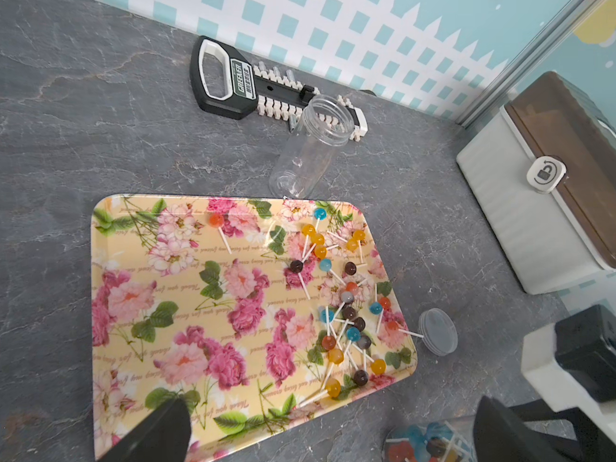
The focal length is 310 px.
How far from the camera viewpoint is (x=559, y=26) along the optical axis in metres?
0.65

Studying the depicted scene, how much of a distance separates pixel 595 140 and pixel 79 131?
683mm

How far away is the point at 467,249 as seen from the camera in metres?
0.53

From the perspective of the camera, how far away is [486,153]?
1.991 feet

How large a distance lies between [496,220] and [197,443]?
0.59 metres

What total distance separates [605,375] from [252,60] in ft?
1.76

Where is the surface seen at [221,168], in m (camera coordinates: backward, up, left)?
(-0.376, 0.068, 0.100)

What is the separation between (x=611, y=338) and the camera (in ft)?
0.44

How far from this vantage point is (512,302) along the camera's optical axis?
512mm

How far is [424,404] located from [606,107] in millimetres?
668

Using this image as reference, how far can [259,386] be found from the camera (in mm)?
271

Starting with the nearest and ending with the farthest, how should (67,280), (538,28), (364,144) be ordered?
1. (67,280)
2. (364,144)
3. (538,28)

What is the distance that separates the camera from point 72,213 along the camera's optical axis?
11.06 inches

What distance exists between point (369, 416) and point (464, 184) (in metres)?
0.51

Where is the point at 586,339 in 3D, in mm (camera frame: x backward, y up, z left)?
(-139, -48, -132)

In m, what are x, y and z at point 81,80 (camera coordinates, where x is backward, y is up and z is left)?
(-0.352, 0.148, 0.238)

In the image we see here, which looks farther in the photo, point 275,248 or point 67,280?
point 275,248

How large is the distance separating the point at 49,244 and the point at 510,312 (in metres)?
0.60

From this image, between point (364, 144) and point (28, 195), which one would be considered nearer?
point (28, 195)

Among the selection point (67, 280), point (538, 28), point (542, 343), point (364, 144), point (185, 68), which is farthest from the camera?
point (538, 28)

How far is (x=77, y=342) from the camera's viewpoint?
23.7 cm

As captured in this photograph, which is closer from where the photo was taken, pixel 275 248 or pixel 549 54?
pixel 275 248

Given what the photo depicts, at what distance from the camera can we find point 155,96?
15.21 inches
